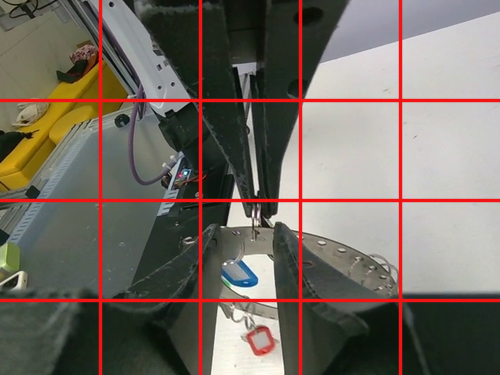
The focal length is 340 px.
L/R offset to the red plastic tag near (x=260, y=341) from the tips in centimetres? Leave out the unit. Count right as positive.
1.2

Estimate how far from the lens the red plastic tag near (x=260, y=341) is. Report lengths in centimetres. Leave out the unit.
34.1

